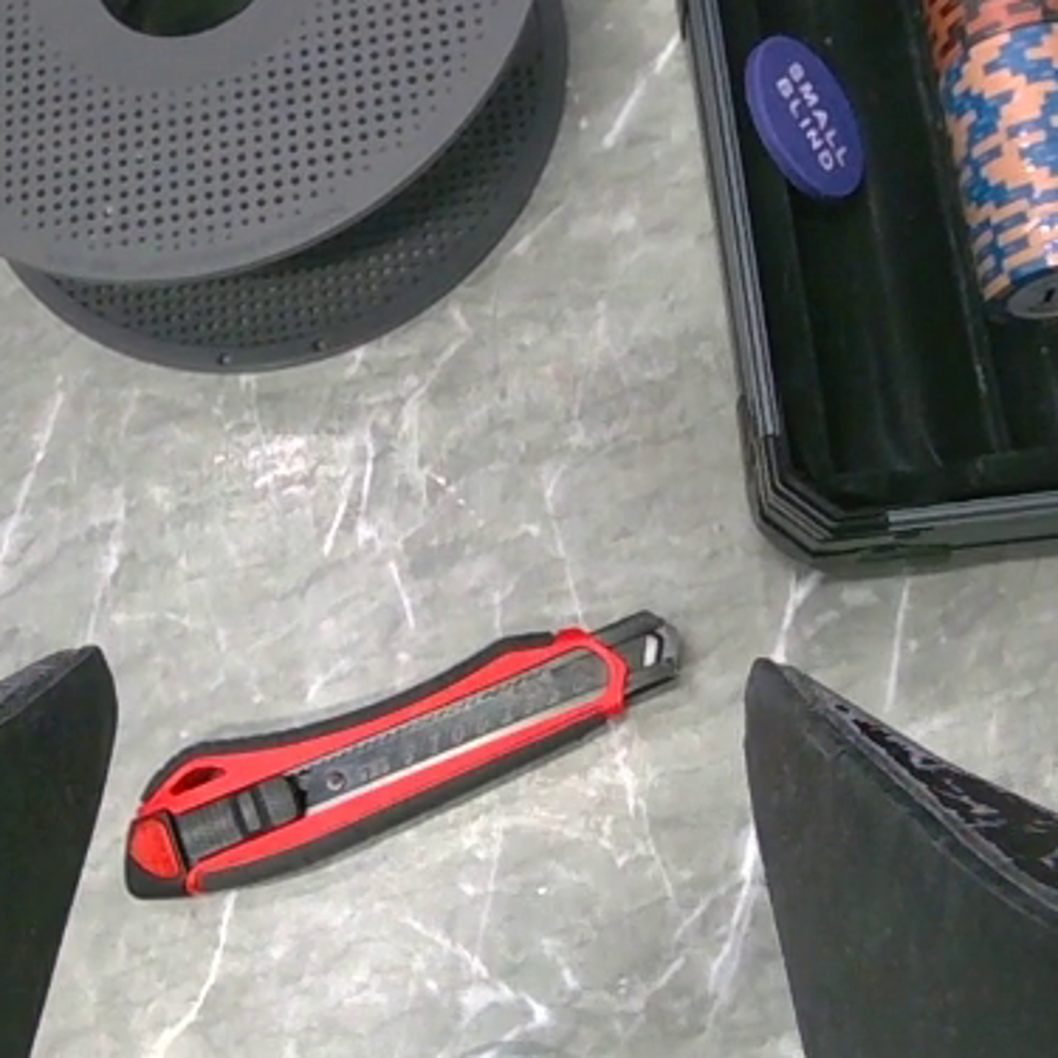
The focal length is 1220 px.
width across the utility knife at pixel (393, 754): 0.032m.
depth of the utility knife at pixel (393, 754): 0.325m.
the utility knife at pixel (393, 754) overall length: 0.157m.
